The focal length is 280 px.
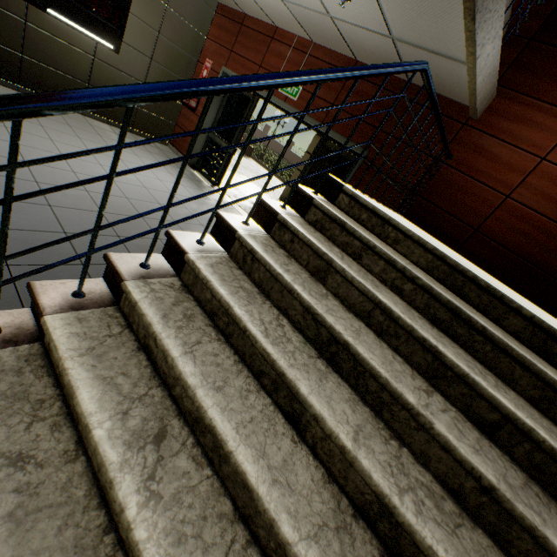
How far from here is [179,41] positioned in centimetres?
611

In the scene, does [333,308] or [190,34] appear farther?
[190,34]

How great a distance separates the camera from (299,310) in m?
1.50

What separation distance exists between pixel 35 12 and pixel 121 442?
702cm

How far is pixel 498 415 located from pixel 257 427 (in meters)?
1.09

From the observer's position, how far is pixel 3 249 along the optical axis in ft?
3.38

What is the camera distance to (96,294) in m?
1.44

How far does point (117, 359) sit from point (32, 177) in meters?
3.26

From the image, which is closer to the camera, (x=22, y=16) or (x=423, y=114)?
(x=423, y=114)

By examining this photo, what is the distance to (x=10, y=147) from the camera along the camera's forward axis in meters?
0.87

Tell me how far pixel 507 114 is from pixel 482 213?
120 cm

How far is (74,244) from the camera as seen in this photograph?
2.68 m

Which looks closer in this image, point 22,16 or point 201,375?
point 201,375

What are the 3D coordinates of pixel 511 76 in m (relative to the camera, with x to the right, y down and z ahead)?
(2.84, -2.46, 3.39)

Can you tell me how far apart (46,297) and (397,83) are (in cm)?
500

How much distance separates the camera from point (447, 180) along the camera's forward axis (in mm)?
3830

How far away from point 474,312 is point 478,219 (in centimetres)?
267

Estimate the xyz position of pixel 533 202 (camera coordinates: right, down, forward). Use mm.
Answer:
(3058, -912, 3334)

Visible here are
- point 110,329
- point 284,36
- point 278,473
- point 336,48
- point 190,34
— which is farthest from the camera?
point 190,34

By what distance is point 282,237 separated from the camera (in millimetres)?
1888

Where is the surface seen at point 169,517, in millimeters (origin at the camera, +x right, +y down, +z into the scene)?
(-350, 766, 893)

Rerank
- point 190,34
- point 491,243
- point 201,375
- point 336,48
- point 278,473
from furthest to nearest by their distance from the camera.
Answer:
point 190,34 → point 336,48 → point 491,243 → point 201,375 → point 278,473

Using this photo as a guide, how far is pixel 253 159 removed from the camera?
18.9 meters
